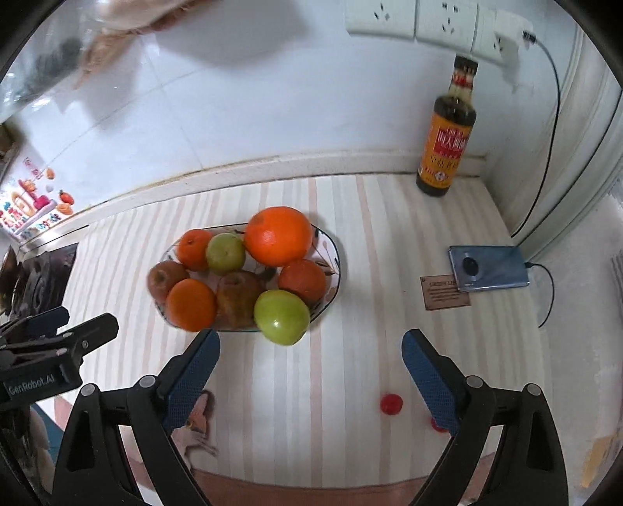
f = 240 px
Question: Would you say the green apple at (282, 317) is wider than 0.03 m?
A) Yes B) No
Answer: A

Question: whats closer to the camera the green apple at (282, 317) or the brown card
A) the brown card B) the green apple
Answer: B

Question: Depth reading at the soy sauce bottle?
A) 0.456 m B) 0.871 m C) 0.239 m D) 0.125 m
Answer: C

